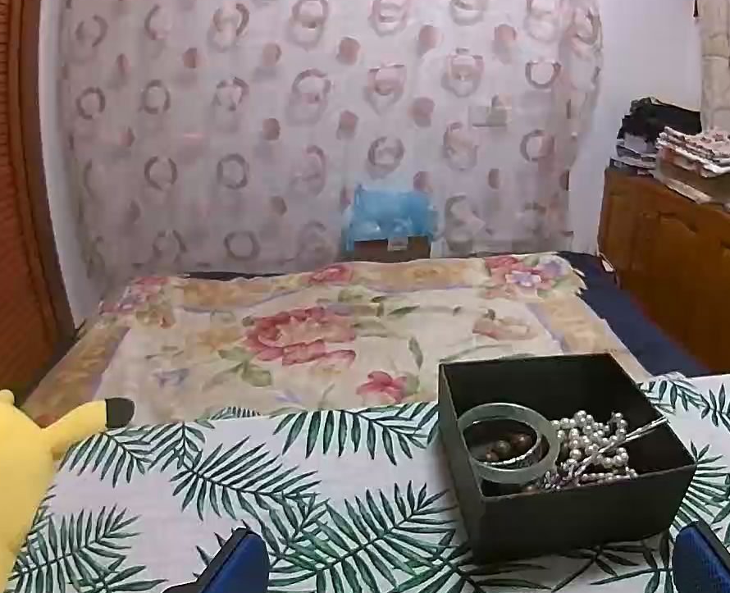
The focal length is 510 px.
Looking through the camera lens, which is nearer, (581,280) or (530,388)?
(530,388)

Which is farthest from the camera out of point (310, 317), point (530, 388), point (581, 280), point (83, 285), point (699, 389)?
point (83, 285)

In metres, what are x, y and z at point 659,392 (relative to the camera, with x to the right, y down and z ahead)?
(0.252, 0.077, 0.376)

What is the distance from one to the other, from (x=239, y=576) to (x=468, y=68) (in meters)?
2.128

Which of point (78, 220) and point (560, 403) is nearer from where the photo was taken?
point (560, 403)

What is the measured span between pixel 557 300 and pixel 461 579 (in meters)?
1.135

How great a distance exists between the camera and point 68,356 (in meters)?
1.045

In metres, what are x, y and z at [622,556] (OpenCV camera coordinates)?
(0.144, 0.147, 0.232)

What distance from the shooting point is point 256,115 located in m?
1.939

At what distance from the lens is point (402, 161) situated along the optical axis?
2067 mm

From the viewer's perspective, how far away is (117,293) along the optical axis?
4.547ft

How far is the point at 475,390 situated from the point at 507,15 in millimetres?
1998

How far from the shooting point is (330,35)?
1847 millimetres

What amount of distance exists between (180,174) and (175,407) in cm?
137.6

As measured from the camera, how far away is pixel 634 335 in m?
1.063

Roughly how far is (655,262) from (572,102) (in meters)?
0.781

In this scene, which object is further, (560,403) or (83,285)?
(83,285)

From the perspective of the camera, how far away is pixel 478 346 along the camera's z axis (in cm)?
104.9

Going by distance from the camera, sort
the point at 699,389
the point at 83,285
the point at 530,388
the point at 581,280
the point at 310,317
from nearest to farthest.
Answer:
the point at 530,388 → the point at 699,389 → the point at 310,317 → the point at 581,280 → the point at 83,285

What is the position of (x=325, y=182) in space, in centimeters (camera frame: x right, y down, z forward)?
(-17.6, -47.4, 207.0)

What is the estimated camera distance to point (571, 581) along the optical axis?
0.733ft

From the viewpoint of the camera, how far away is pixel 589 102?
76.87 inches

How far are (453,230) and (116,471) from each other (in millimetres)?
1948
